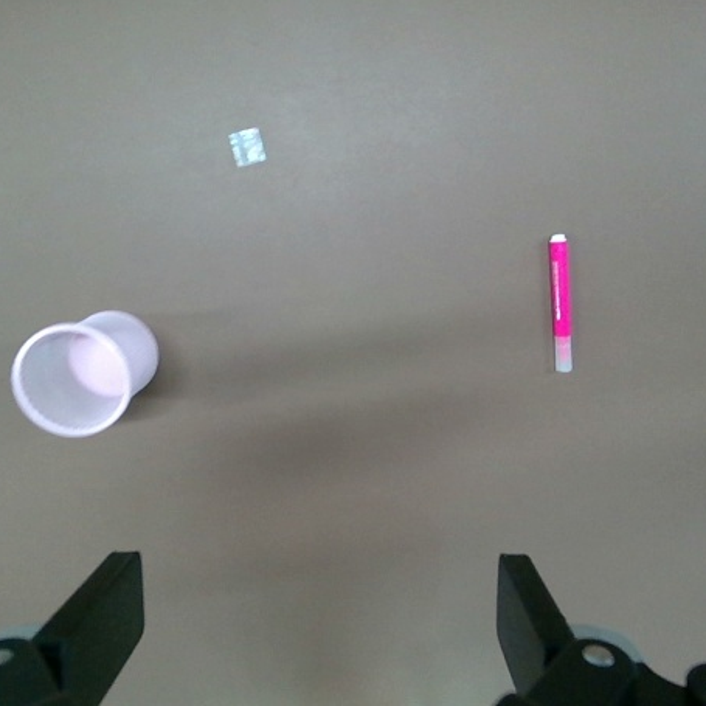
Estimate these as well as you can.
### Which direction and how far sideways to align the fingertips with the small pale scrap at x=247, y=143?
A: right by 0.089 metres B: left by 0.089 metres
B

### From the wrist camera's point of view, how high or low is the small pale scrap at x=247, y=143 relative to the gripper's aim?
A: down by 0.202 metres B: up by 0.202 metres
B

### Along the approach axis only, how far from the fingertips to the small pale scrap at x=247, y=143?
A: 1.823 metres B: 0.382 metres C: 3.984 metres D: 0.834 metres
B

